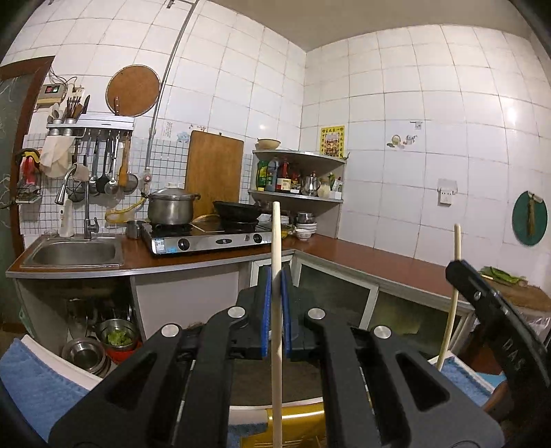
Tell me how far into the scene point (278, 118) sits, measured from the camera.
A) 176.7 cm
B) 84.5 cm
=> A
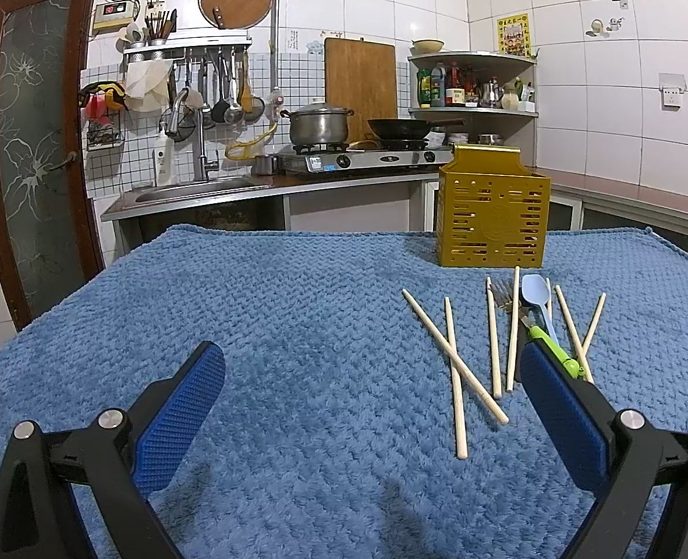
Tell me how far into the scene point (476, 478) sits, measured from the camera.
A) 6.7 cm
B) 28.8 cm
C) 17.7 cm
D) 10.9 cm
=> C
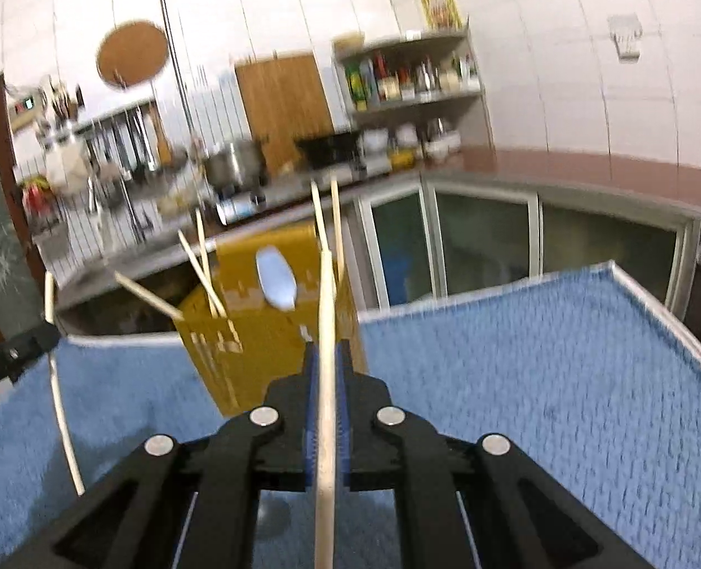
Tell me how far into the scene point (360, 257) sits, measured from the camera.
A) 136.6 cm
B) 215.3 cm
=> A
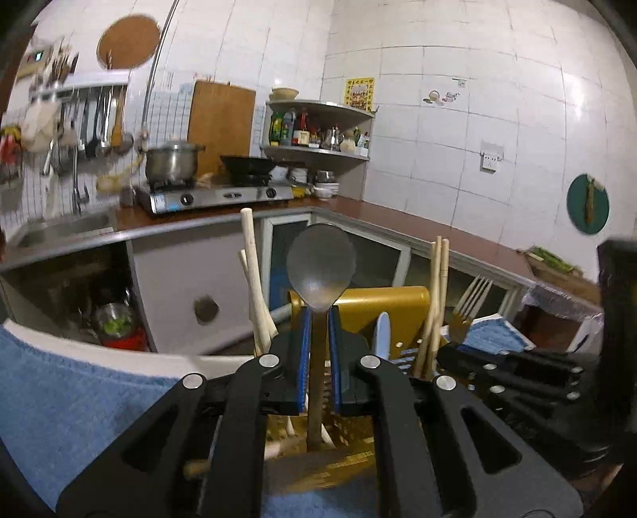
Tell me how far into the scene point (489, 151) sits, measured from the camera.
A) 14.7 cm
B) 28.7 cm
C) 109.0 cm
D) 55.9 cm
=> C
